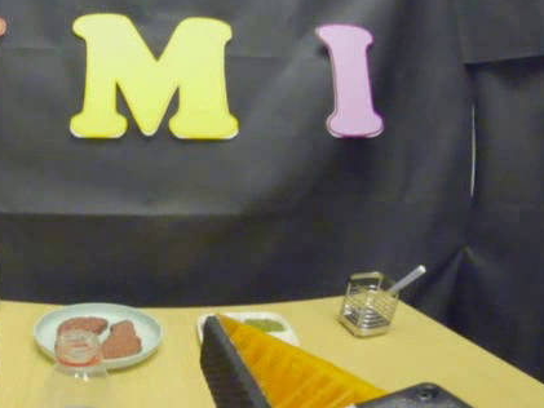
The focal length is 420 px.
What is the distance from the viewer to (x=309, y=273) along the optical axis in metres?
0.968

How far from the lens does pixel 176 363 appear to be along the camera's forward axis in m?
0.523

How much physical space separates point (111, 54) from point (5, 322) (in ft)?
2.028

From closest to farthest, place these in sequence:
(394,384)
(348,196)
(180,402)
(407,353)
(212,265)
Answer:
(180,402) < (394,384) < (407,353) < (212,265) < (348,196)

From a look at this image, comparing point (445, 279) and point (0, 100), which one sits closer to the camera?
point (0, 100)

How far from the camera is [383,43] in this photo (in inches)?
40.73

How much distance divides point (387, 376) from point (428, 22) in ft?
3.546

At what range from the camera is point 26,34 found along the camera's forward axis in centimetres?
68.4

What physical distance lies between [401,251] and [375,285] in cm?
38.7

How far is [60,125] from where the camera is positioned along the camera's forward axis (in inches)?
28.27

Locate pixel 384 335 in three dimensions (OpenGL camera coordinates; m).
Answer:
(0.211, -0.250, -0.683)

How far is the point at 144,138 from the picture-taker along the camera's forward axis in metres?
0.788

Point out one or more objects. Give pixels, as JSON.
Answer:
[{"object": "glass jar", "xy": [368, 304]}, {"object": "small white dish", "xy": [253, 323]}]

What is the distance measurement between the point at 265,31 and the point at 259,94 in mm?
183

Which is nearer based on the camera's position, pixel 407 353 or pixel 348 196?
pixel 407 353

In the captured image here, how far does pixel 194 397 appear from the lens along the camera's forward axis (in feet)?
1.508

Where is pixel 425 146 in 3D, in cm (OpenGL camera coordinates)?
(43.6, 15.9, -110.7)

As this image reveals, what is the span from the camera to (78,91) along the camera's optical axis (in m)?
0.732
